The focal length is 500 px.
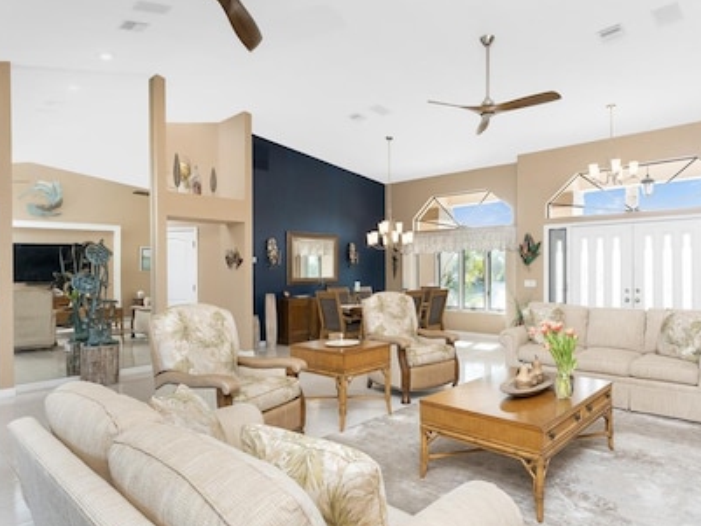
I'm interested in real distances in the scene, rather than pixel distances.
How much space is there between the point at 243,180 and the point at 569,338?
17.8 feet

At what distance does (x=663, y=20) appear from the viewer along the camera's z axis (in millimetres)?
3910

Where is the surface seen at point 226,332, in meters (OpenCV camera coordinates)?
(-0.89, 0.52, 3.73)

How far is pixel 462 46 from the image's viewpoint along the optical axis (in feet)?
15.2

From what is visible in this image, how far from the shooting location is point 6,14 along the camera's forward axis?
4280 mm

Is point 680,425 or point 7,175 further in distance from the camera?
point 7,175

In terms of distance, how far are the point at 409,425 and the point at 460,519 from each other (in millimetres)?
2732

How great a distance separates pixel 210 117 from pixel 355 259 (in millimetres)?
3785

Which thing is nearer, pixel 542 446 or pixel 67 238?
pixel 542 446

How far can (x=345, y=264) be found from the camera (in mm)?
9661

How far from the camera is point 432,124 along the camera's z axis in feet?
22.8

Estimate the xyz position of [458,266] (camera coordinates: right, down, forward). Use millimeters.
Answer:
(2087, 73, 9278)

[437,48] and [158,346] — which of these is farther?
[437,48]

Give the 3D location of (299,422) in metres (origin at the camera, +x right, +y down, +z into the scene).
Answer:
(-0.34, 1.11, 3.48)

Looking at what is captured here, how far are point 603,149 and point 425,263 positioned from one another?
13.1 ft

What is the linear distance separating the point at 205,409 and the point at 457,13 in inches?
146

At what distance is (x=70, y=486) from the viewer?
1219 millimetres

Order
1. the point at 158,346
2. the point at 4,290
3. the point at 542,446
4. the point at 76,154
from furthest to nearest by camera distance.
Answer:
the point at 76,154
the point at 4,290
the point at 158,346
the point at 542,446

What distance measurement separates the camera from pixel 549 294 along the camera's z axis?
7.36 metres

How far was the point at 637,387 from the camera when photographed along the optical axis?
3.97 meters

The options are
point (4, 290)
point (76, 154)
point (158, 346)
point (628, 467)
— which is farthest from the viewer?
point (76, 154)

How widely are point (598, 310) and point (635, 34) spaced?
256 cm

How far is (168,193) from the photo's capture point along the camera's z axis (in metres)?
6.30
